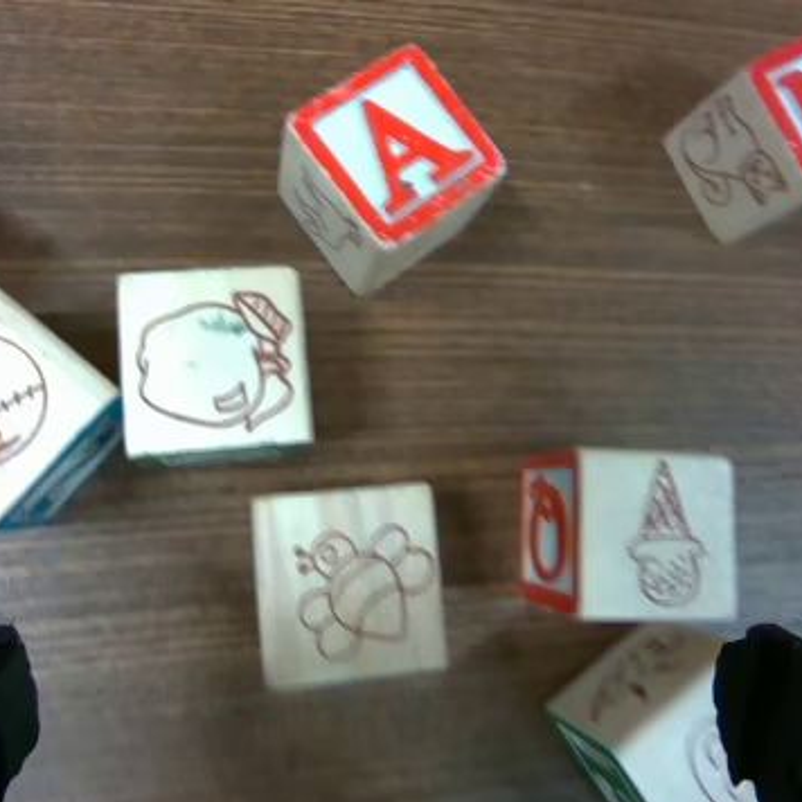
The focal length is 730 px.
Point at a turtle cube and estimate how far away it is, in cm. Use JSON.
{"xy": [348, 550], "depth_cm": 11.9}
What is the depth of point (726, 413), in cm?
17.0
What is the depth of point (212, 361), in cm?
12.0
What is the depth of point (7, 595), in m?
0.138
